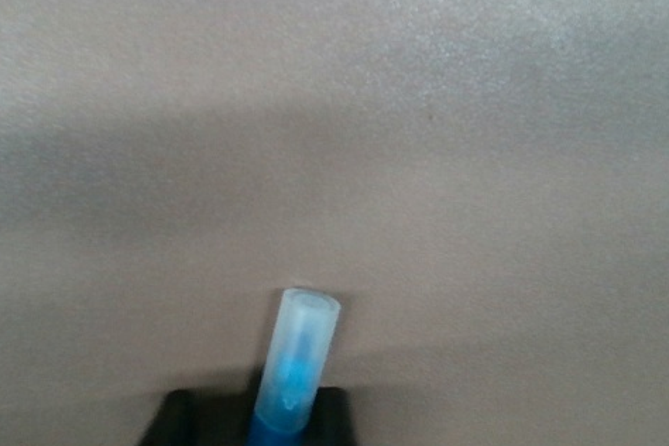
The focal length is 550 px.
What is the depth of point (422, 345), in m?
0.153
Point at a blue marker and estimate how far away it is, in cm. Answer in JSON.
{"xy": [306, 316], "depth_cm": 14.3}
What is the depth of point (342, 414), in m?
0.141
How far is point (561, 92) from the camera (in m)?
0.138
